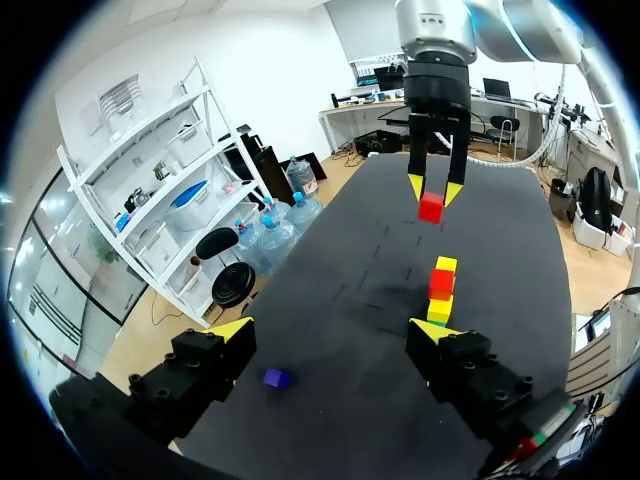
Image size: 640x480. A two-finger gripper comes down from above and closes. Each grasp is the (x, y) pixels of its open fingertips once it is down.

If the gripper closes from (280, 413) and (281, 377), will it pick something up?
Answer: No

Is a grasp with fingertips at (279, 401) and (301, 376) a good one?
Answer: No

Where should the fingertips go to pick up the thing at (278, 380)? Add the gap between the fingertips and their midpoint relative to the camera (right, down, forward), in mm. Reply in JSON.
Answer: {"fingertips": [[268, 390], [288, 366]], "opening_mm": 62, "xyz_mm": [-89, 233, 304]}

